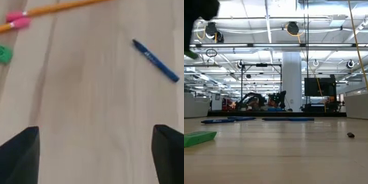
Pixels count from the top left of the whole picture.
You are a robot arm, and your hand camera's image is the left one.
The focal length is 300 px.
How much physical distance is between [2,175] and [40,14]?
0.38 meters

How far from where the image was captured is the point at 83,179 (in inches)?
13.26

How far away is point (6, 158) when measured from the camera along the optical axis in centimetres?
7.6

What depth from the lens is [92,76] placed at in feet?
1.32

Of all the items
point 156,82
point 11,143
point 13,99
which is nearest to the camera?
point 11,143

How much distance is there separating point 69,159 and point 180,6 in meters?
0.34

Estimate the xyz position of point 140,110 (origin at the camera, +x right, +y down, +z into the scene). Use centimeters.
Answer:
(6.3, 2.4, 40.3)

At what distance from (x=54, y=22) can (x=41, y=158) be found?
19.5 centimetres

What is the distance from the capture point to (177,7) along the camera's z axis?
0.52 m

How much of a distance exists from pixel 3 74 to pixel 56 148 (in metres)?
0.11

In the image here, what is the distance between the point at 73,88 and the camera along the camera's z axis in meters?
0.39

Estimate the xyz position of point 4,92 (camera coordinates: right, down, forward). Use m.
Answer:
(-0.106, 0.001, 0.352)

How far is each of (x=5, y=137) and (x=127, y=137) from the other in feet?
0.49

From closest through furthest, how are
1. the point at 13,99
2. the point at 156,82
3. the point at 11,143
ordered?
the point at 11,143 → the point at 13,99 → the point at 156,82

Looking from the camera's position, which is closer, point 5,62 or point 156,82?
point 5,62

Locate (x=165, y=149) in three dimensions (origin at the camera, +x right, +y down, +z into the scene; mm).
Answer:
(22, 18, 95)

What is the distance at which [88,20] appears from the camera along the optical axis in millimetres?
443

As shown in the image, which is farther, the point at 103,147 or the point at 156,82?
the point at 156,82

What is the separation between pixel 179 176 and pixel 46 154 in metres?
0.26

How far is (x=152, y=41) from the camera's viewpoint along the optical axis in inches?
18.31

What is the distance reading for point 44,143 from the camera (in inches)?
13.41

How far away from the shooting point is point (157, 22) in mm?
488

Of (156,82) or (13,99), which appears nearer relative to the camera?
(13,99)
